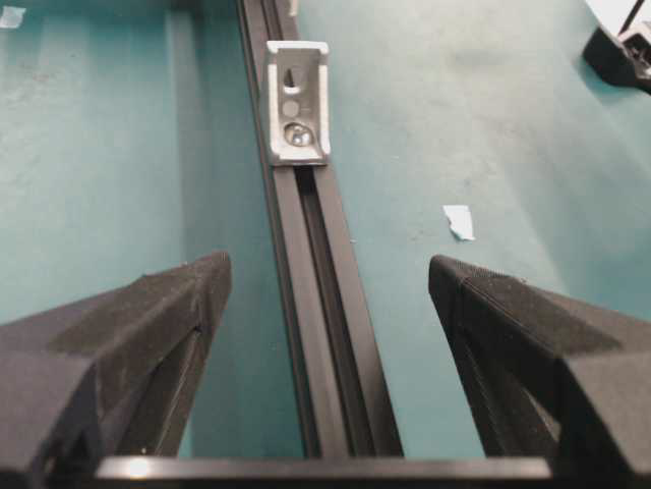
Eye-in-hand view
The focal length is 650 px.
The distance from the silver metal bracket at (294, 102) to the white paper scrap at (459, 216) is 0.08 m.
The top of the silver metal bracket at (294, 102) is 0.06 m above the table.
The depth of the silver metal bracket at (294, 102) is 0.21 m.
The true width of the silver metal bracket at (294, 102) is 0.02 m.
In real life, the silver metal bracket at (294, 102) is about 0.04 m long.
